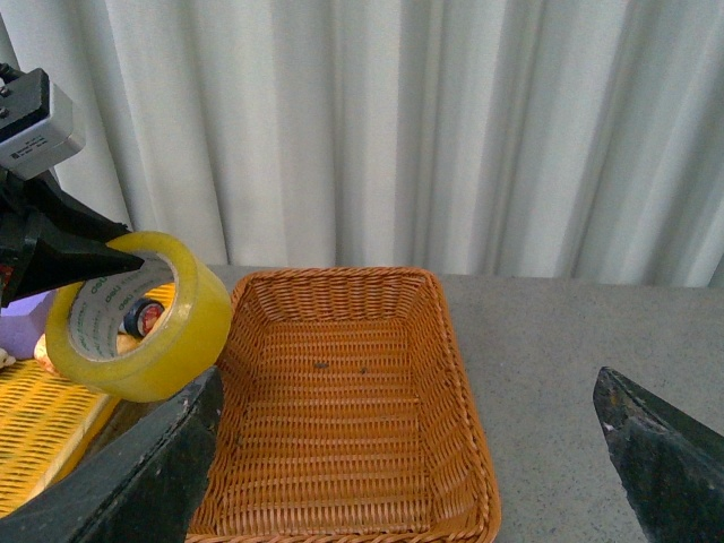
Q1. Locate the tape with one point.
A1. x=170, y=341

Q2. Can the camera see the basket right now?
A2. yes

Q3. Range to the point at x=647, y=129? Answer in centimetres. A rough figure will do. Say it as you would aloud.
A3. fifty-nine centimetres

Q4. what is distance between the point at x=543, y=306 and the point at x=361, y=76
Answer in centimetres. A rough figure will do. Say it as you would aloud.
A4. forty centimetres

